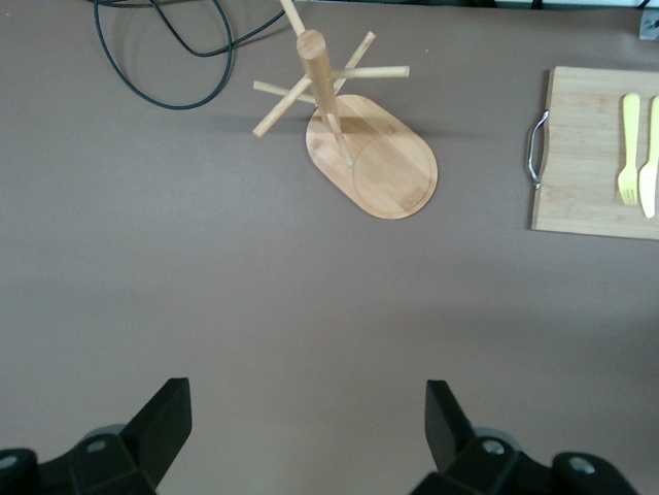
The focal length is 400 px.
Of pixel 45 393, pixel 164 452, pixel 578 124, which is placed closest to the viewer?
pixel 164 452

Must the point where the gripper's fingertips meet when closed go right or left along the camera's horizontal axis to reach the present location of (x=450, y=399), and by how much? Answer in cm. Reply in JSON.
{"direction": "right", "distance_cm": 5.0}

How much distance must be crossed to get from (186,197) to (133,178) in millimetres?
94

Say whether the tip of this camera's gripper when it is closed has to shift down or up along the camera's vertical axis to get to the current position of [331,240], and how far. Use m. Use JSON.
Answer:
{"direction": "up", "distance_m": 0.080}

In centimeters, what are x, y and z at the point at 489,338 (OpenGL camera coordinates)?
(24.7, -13.7, -62.7)

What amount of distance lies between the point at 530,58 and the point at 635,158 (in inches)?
8.31

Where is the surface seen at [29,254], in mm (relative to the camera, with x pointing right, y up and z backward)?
(-508, -4, -662)

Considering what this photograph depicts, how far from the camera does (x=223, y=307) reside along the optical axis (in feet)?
2.128

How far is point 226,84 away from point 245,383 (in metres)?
0.481

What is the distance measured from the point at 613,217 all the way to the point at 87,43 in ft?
2.815

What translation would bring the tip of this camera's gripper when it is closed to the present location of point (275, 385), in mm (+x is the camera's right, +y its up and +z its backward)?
(-83, -155, -488)

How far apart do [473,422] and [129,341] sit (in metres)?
0.579

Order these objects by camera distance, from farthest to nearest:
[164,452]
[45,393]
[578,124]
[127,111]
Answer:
[45,393], [127,111], [578,124], [164,452]

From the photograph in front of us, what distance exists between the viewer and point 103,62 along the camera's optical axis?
0.633m

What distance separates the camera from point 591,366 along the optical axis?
62.0 centimetres

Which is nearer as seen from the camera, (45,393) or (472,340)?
(472,340)

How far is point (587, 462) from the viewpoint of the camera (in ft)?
0.311

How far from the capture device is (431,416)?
14.1cm

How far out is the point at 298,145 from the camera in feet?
2.049

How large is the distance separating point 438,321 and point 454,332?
32mm

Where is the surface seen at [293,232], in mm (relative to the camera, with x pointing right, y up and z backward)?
(-61, 31, -634)

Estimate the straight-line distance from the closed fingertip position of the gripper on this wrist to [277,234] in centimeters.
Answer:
48.6

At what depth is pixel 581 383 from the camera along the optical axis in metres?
0.623

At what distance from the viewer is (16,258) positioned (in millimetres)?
664

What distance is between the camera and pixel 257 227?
637mm

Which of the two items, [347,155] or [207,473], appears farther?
[207,473]
